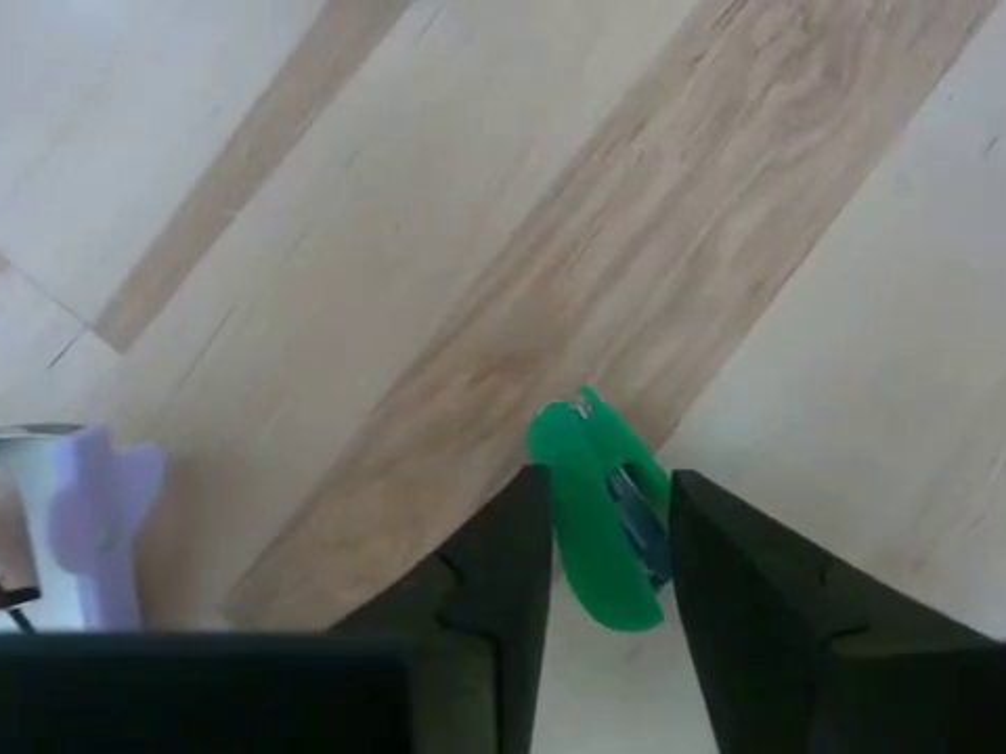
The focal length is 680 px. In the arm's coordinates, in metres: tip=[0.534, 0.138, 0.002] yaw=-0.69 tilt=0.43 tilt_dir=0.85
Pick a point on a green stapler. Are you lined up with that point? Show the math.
Green stapler: at (594, 520)
Where the gripper would land: (612, 495)
Offset right in the image ≈ -0.003 m
Offset up in the image ≈ -0.004 m
Image right, in the arm's axes = (cos(yaw), sin(yaw)) = (cos(-0.69), sin(-0.69)) = (0.771, -0.637)
Image up, in the arm's axes = (-sin(yaw), cos(yaw)) = (0.637, 0.771)
Move = offset right × image right + offset up × image up = -0.003 × (0.771, -0.637) + (-0.004) × (0.637, 0.771) = (-0.005, -0.001) m
Target = tip + move = (0.534, 0.138) + (-0.005, -0.001) = (0.529, 0.137) m
Distance to move = √((-0.005)² + (-0.001)²) = 0.005 m
Lined up (within 0.02 m)? 0.005 < 0.02, so yes
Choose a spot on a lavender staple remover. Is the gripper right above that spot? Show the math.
Lavender staple remover: at (34, 516)
Where the gripper would land: (612, 495)
Offset right in the image ≈ -0.091 m
Offset up in the image ≈ -0.003 m
Image right, in the arm's axes = (cos(yaw), sin(yaw)) = (cos(-0.69), sin(-0.69)) = (0.771, -0.637)
Image up, in the arm's axes = (-sin(yaw), cos(yaw)) = (0.637, 0.771)
Move = offset right × image right + offset up × image up = -0.091 × (0.771, -0.637) + (-0.003) × (0.637, 0.771) = (-0.072, 0.056) m
Target = tip + move = (0.534, 0.138) + (-0.072, 0.056) = (0.462, 0.194) m
Distance to move = √((-0.072)² + 0.056²) = 0.091 m
Lined up (within 0.02 m)? 0.091 ≥ 0.02, so no
